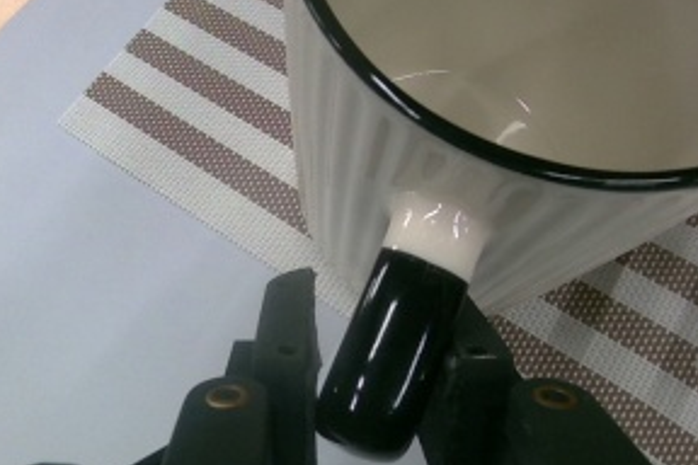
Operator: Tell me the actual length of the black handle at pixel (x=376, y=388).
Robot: 1.0 inches
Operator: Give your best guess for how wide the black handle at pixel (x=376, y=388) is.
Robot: 0.5 inches
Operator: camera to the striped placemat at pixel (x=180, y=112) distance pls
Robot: 7.3 inches
